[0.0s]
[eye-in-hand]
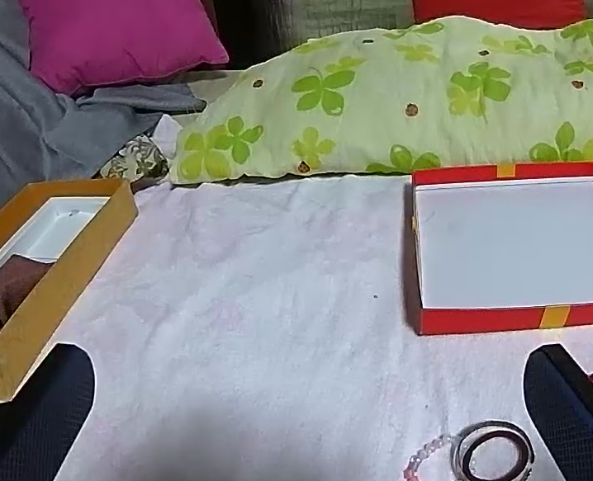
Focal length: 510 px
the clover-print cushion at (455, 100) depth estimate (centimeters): 66.9
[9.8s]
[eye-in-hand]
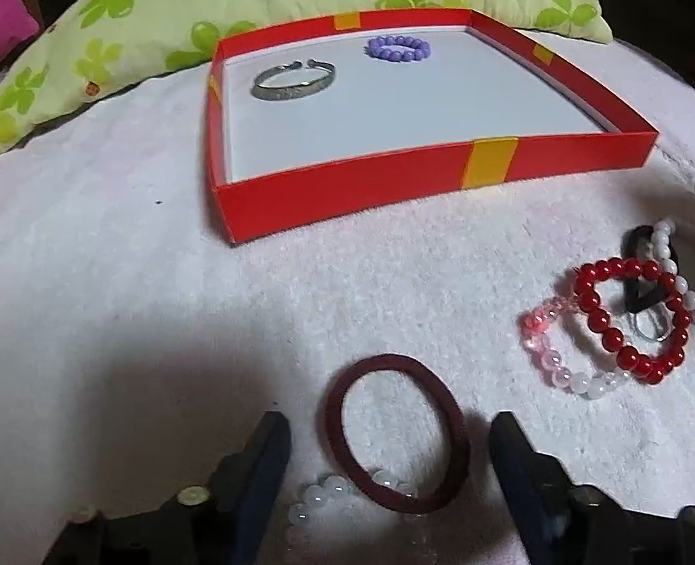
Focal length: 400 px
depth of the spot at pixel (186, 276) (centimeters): 16.9
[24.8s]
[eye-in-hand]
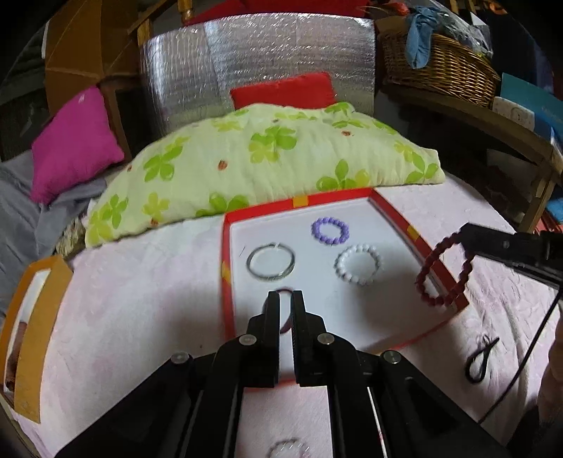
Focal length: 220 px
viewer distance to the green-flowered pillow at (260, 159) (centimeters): 37.5
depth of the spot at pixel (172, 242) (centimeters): 34.7
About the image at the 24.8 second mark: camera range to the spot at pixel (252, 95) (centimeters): 70.3
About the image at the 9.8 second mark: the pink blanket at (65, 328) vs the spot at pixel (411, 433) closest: spot at pixel (411, 433)
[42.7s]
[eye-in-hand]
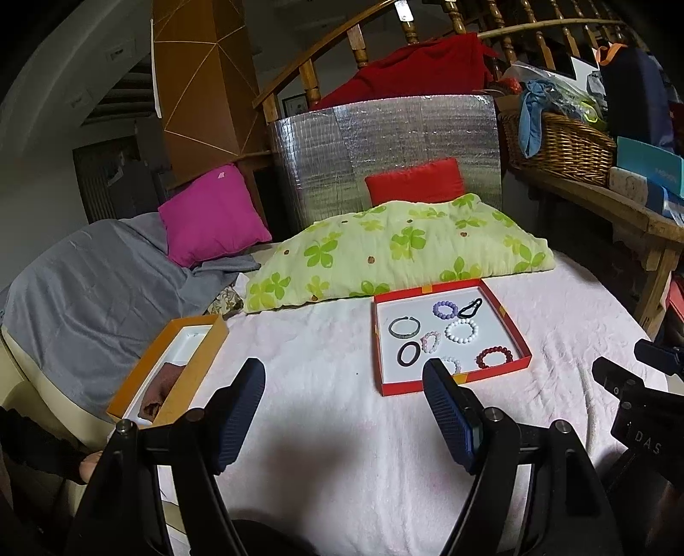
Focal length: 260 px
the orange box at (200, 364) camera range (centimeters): 52.1
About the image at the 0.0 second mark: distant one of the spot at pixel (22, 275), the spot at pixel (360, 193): spot at pixel (360, 193)
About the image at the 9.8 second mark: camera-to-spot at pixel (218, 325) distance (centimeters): 15.2
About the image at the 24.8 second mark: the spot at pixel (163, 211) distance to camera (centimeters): 36.2
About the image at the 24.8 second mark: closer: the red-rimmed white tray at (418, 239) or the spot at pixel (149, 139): red-rimmed white tray at (418, 239)
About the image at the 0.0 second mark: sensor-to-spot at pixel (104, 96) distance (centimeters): 87.8
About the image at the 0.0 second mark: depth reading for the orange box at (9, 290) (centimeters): 50.5
